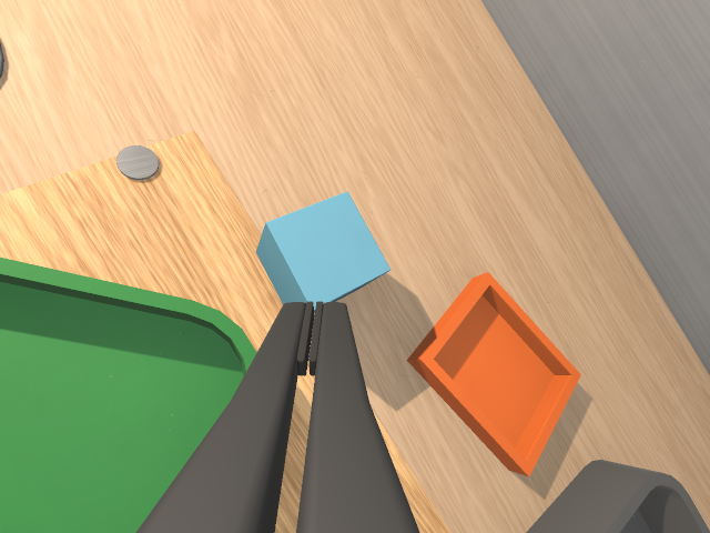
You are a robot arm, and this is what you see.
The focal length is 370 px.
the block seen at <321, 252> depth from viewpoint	18.5 cm
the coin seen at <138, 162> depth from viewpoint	21.1 cm
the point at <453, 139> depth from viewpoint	30.8 cm
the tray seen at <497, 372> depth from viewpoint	25.8 cm
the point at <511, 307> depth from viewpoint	25.9 cm
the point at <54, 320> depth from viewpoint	17.7 cm
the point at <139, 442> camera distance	17.6 cm
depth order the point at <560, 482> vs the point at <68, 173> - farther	The point at <560, 482>
